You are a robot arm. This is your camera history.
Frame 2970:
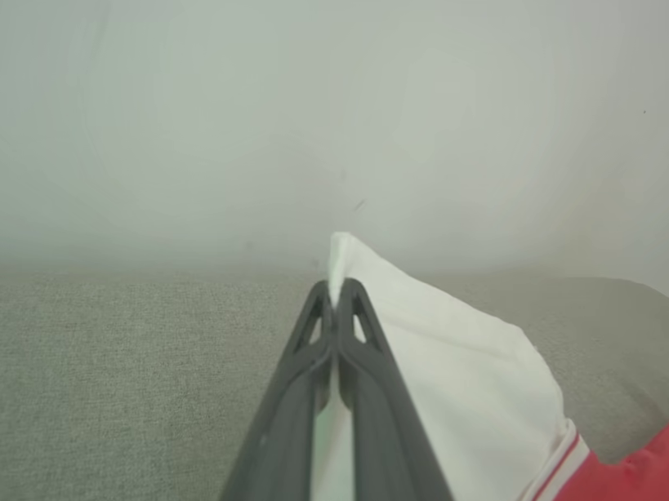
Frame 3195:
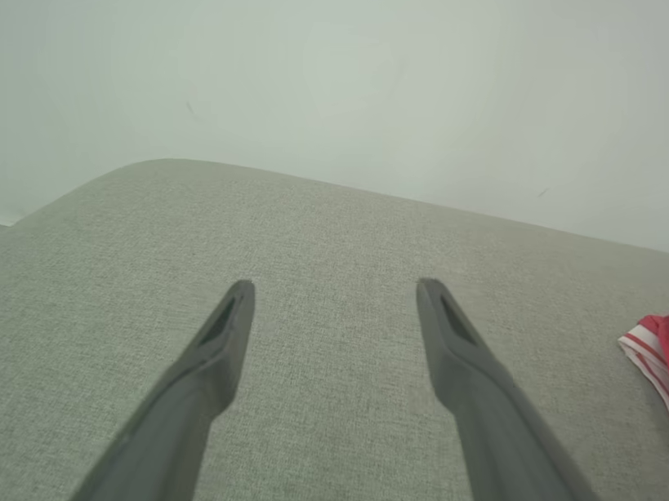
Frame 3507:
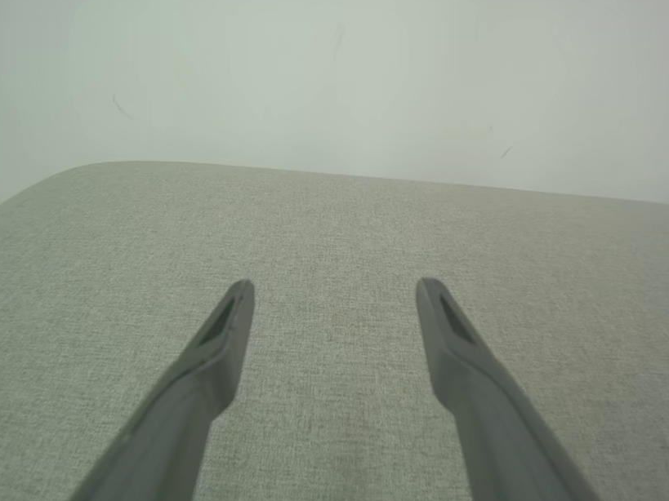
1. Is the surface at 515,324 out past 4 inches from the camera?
Yes
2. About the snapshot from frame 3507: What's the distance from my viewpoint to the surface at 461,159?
25 inches
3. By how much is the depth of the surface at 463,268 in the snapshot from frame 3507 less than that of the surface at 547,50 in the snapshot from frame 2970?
6 inches
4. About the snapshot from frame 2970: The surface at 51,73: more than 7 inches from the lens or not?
Yes
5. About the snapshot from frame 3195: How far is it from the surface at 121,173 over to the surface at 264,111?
10 inches
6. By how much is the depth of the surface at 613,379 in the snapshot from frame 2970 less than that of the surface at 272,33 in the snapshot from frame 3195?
9 inches
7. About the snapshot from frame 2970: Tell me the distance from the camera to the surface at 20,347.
8 inches
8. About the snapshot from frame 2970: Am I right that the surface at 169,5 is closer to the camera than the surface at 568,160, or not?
Yes
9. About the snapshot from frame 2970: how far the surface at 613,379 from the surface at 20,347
18 inches
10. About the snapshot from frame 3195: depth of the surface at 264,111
25 inches
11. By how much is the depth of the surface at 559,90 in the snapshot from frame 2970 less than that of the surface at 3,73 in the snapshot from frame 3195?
6 inches
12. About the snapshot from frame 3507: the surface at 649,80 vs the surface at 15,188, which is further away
The surface at 15,188
